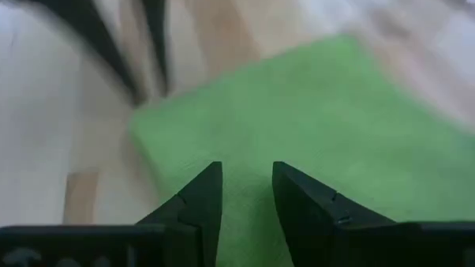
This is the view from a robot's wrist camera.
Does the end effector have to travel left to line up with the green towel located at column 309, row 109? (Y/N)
N.

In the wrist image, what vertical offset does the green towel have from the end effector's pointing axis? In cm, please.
Up by 0.7 cm.

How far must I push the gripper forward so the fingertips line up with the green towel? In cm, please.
6.4 cm.

